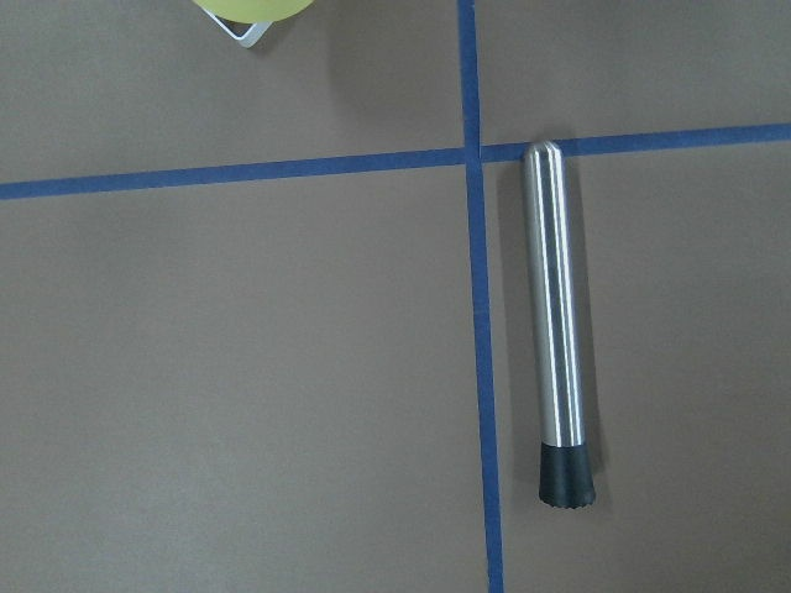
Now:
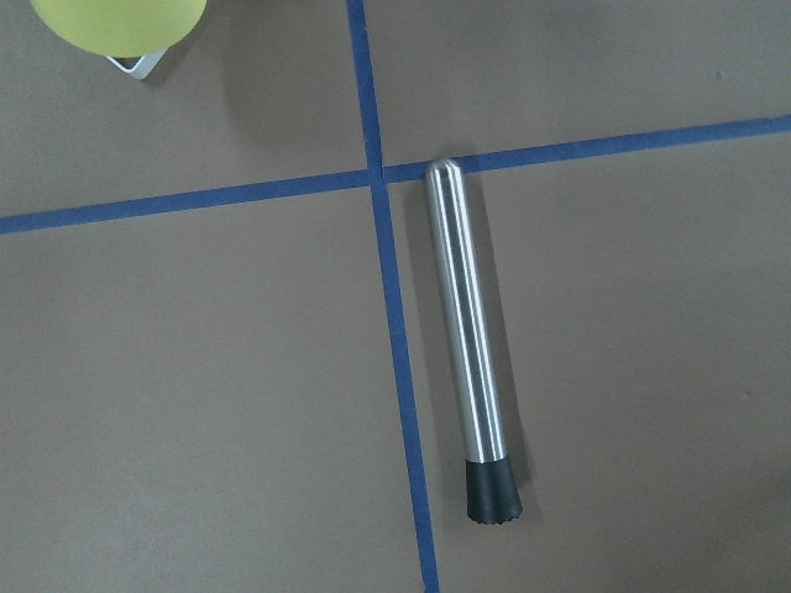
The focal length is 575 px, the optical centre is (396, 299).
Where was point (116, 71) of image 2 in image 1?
[226, 38]
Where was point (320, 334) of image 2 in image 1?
[405, 308]
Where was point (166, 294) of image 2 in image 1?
[258, 259]
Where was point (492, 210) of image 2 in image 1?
[587, 196]
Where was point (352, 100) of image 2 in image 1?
[454, 77]
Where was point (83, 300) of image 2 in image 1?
[179, 260]
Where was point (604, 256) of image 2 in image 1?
[699, 249]
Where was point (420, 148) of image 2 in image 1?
[520, 129]
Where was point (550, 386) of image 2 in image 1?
[632, 376]
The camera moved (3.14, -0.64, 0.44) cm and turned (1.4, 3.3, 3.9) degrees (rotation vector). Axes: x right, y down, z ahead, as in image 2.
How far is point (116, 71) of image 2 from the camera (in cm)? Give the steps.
Same point in image 1: (226, 38)
Lens distortion: small
Corrected for the turn = (226, 38) rotated by (-1.4, -3.3, -3.9) degrees = (174, 63)
Parallax in x = 174 - 116 = 58 px
Pixels from centre = 174 - 396 = -222 px
Depth = (focal length × move right - pixels from centre × move ahead) / parallax = (575 × 3.14 - (-222) × 0.44) / 58 = (1805.5 - (-97.68)) / 58 = 1903.18 / 58 = 32.8 cm
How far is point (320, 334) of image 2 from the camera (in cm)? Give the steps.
Same point in image 1: (405, 308)
Lens distortion: small
Corrected for the turn = (405, 308) rotated by (-1.4, -3.3, -3.9) degrees = (373, 323)
Parallax in x = 373 - 320 = 53 px
Pixels from centre = 373 - 396 = -23 px
Depth = (focal length × move right - pixels from centre × move ahead) / parallax = (575 × 3.14 - (-23) × 0.44) / 53 = (1805.5 - (-10.12)) / 53 = 1815.62 / 53 = 34.3 cm
